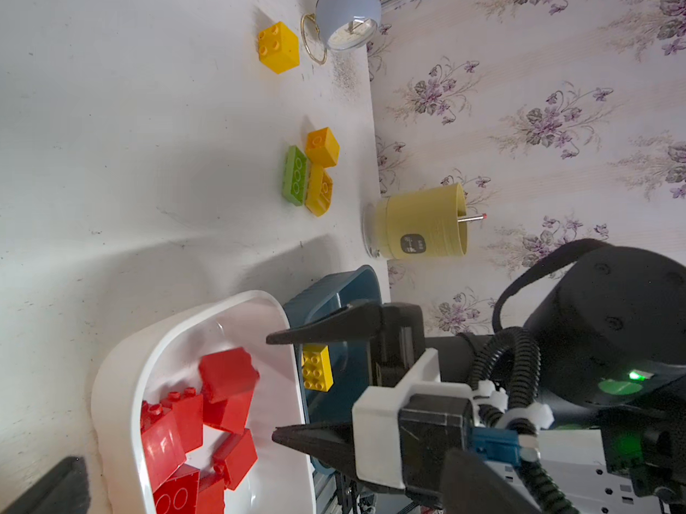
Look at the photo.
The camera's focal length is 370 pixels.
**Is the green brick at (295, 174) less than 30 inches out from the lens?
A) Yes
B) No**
A)

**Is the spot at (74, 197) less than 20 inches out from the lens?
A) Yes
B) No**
A)

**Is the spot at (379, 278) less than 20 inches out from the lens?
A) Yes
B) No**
B)

